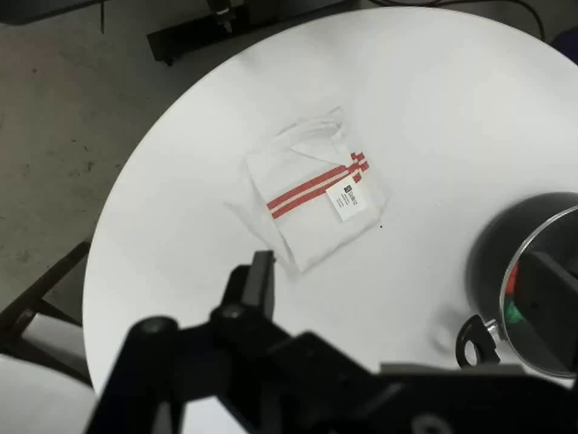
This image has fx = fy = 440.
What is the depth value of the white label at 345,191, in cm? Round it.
Approximately 62 centimeters.
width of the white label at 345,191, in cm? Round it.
I'd say 5 centimeters.
